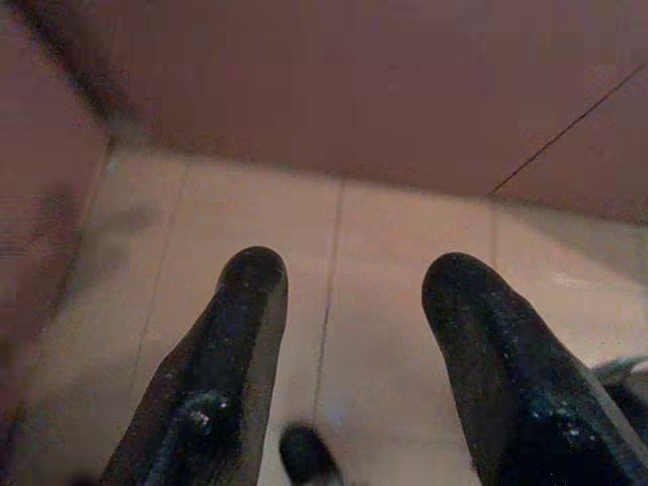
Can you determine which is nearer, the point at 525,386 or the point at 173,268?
the point at 525,386

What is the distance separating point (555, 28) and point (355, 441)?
0.59 metres

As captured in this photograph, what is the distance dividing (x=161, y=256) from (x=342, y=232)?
313 millimetres

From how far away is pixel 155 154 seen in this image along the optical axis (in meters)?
0.75

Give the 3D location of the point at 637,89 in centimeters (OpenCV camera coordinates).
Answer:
(35.7, -17.7, 45.9)

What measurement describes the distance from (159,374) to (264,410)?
0.068 ft

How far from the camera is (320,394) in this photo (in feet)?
2.10

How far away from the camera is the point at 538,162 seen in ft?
2.07

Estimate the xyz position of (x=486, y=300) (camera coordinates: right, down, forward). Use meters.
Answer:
(0.030, 0.011, 0.077)

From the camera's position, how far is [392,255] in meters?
0.71

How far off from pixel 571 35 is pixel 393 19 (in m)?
0.18

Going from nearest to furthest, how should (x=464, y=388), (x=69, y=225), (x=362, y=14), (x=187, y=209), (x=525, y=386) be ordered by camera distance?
1. (x=525, y=386)
2. (x=464, y=388)
3. (x=362, y=14)
4. (x=69, y=225)
5. (x=187, y=209)

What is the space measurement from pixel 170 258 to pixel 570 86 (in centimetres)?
62.8

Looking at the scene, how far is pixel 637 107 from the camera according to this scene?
1.594 ft

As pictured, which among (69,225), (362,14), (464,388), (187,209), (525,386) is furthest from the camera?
(187,209)

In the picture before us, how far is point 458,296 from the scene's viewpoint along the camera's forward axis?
8.4 cm

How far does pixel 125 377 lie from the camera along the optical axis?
627 mm

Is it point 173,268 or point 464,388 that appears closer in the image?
point 464,388

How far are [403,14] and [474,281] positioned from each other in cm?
40.4

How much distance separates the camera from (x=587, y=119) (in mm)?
518

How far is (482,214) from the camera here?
0.74 m

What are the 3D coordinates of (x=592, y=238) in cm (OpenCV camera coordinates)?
(50.4, -1.0, 75.8)

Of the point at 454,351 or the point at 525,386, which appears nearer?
the point at 525,386
